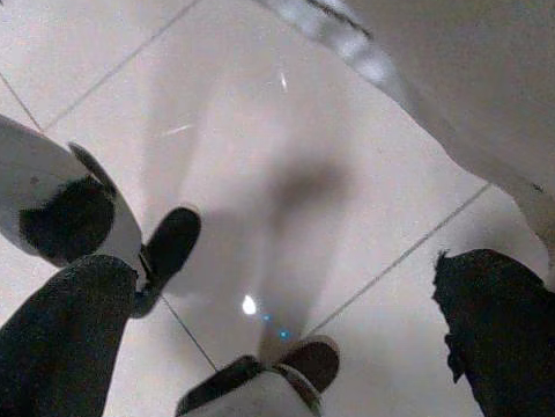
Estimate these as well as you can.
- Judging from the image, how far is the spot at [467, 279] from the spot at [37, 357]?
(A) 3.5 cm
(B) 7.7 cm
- B
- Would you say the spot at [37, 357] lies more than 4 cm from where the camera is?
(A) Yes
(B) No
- A
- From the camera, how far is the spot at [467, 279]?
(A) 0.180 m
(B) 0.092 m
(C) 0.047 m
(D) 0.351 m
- B
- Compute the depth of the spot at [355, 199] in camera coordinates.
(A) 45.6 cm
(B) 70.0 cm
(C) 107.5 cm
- B
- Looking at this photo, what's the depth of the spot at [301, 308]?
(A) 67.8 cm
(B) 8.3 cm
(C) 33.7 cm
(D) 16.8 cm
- A
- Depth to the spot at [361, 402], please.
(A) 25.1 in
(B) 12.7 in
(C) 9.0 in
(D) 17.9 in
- A
